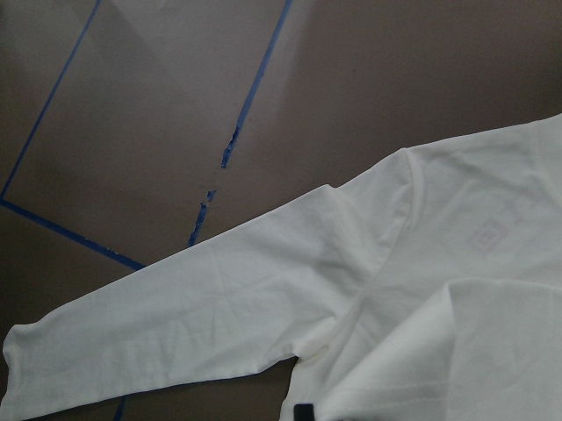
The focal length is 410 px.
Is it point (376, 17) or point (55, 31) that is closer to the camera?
point (376, 17)

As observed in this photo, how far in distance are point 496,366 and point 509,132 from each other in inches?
7.65

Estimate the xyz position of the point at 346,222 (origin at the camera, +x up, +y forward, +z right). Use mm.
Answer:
(-13, 388, 62)

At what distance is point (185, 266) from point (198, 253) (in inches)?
0.81

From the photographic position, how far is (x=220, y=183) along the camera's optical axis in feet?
1.538

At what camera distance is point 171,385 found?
415 millimetres

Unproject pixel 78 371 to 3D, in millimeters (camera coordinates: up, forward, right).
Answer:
(-190, 473, -237)

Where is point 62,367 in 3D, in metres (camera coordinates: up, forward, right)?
(-0.190, 0.483, -0.262)

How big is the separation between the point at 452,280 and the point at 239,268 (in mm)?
205

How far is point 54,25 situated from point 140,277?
22.29 inches

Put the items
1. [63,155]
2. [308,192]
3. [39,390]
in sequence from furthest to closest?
[63,155], [39,390], [308,192]

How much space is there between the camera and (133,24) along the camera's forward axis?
0.643 metres

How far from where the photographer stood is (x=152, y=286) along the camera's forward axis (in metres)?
0.465

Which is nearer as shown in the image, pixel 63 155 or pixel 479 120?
pixel 479 120

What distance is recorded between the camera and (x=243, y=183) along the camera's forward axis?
1.494 feet

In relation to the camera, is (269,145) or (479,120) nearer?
(479,120)

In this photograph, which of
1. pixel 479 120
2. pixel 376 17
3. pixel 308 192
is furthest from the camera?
pixel 376 17

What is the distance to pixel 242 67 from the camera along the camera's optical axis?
20.10 inches

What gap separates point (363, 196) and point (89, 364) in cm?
36.6

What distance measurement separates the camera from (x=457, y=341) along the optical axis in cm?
31.6

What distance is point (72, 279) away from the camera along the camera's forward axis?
1.719 ft

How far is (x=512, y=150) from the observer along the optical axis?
346 millimetres

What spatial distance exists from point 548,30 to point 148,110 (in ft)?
1.542
